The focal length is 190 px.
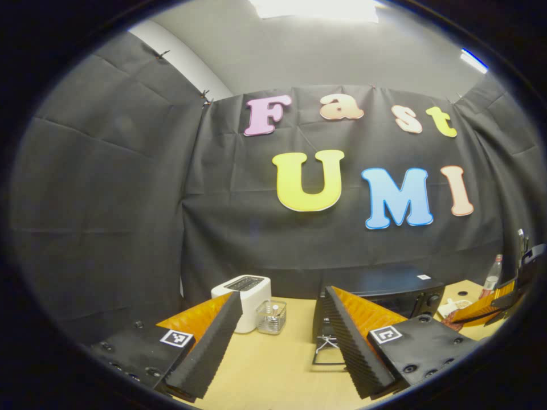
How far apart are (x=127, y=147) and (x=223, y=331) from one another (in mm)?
935

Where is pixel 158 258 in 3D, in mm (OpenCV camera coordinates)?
(-555, 291, 716)

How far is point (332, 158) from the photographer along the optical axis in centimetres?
86.8

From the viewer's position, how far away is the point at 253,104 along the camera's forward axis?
1149 mm

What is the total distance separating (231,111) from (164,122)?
1.651 ft

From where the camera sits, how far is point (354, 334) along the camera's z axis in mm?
68

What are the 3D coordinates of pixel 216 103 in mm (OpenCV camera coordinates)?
(-468, -930, 1213)

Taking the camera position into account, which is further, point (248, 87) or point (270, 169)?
point (248, 87)

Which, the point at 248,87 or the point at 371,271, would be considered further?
the point at 248,87

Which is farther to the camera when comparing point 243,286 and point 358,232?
point 358,232

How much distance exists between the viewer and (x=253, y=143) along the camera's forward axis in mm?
1022

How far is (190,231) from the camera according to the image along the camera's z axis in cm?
92.3

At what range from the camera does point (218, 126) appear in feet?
3.705

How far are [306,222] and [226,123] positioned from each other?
92.0 centimetres

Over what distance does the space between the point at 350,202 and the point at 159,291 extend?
1.043 meters

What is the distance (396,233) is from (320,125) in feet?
2.582

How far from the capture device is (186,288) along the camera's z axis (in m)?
0.882

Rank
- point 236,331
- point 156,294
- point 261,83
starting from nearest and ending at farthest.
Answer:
point 236,331 → point 156,294 → point 261,83

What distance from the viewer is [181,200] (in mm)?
942

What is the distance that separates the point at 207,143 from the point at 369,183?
100.7cm

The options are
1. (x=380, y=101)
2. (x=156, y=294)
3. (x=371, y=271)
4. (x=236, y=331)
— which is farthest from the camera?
(x=380, y=101)

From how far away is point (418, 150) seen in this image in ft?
2.435

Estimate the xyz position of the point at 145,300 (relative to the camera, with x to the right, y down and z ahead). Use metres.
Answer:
(-0.598, 0.497, 0.569)
